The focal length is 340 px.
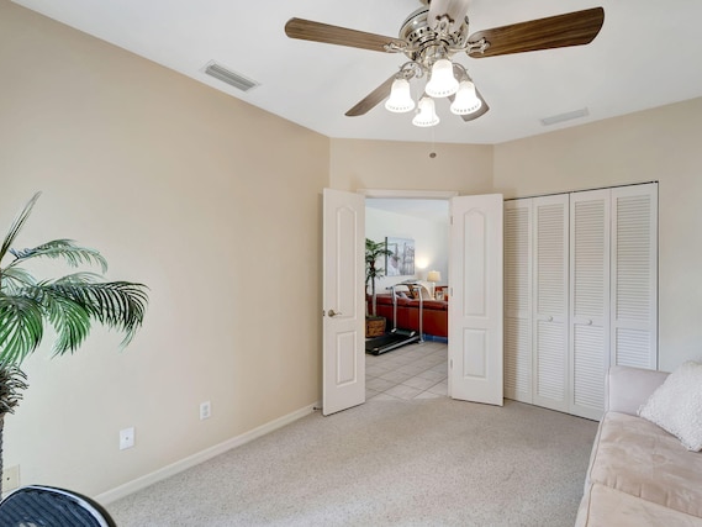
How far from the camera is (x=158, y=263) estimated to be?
2.22m

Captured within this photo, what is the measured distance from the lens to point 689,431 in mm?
1565

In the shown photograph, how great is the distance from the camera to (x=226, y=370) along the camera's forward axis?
2554 millimetres

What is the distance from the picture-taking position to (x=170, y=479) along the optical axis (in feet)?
7.22

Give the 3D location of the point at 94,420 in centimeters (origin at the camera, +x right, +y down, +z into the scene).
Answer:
(-142, 87, 197)

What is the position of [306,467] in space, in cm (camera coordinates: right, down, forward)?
(-29, 135, 229)

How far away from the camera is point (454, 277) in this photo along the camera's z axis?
3.43 metres

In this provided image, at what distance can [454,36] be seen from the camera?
139 cm

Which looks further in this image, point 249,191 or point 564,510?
point 249,191

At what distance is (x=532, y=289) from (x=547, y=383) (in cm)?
89

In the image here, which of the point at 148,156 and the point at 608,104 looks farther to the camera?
the point at 608,104

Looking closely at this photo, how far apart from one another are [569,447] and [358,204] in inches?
103

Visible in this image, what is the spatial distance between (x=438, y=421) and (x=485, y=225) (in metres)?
1.86

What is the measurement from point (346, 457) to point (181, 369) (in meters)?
1.26

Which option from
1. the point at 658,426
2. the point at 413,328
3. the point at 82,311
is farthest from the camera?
the point at 413,328

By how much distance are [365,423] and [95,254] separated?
7.70 feet

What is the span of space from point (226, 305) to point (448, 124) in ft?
7.79

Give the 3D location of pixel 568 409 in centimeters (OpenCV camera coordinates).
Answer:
(197, 132, 301)

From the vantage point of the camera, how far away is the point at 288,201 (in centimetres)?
299

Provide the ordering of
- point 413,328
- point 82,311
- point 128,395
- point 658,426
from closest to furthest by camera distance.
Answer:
point 82,311 < point 658,426 < point 128,395 < point 413,328

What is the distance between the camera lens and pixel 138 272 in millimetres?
2136

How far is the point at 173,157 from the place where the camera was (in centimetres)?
228

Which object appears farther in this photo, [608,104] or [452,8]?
[608,104]
